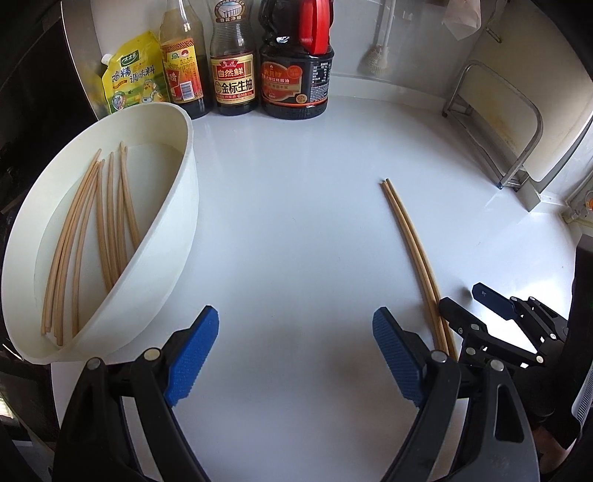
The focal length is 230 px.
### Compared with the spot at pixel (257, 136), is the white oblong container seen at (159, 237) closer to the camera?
Yes

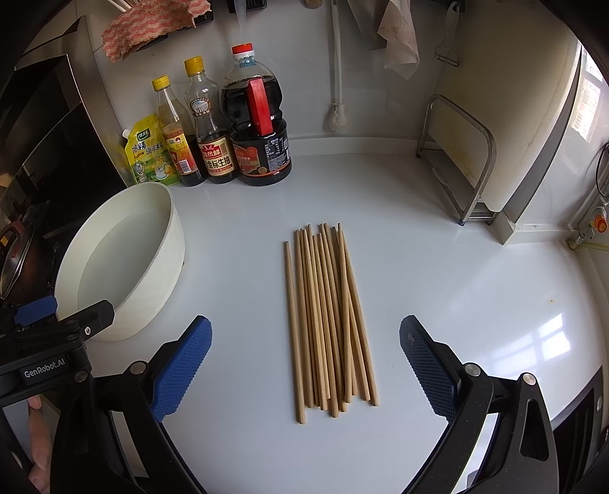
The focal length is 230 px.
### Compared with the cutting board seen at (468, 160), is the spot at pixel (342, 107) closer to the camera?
No

